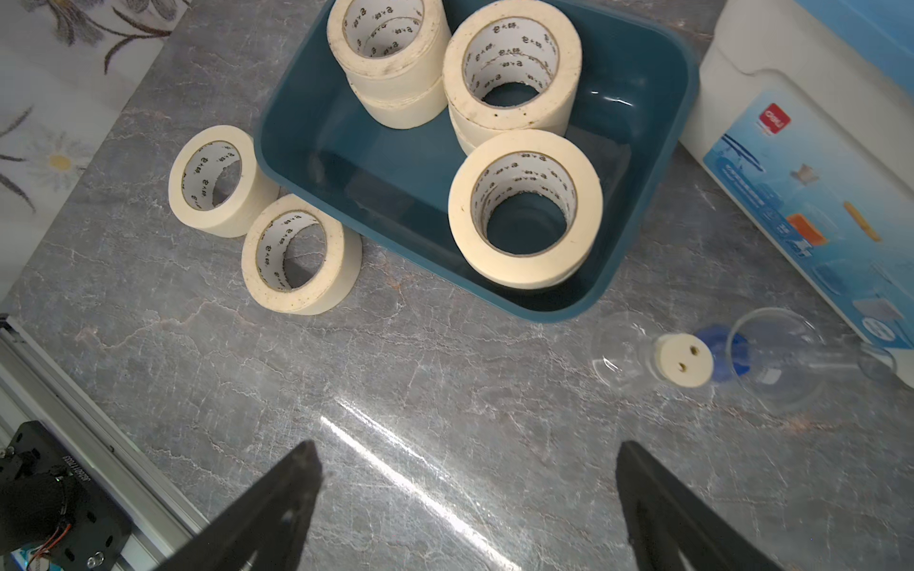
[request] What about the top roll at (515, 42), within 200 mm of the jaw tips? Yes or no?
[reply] no
